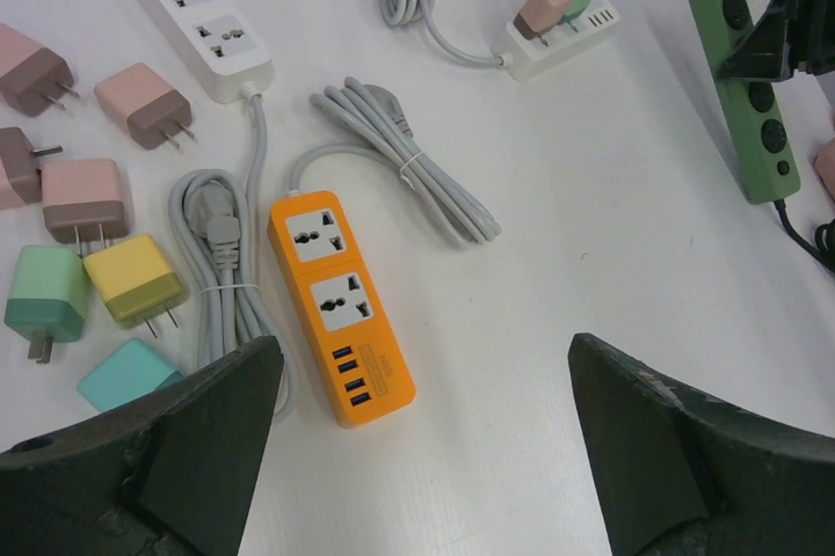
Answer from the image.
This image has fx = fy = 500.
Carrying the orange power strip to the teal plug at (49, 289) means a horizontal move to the left in the frame.
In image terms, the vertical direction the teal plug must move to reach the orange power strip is down.
